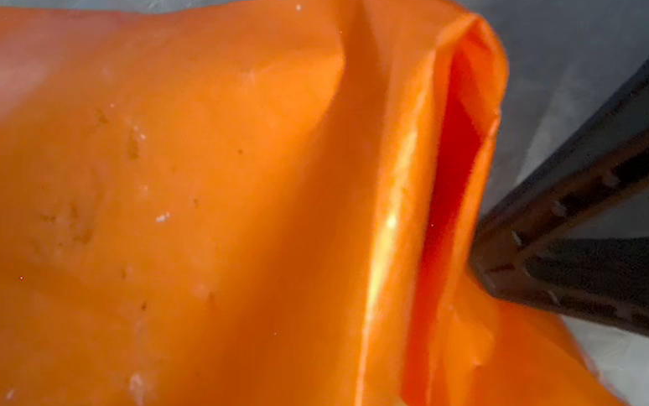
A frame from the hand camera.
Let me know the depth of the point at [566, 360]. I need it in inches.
6.1 inches
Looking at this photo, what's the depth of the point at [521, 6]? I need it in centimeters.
17.3 centimeters
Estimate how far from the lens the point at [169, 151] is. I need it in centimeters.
9.6 centimeters
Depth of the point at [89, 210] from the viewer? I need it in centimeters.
9.7 centimeters
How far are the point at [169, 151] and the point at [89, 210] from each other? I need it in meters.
0.018 meters
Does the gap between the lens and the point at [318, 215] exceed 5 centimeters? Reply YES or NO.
YES
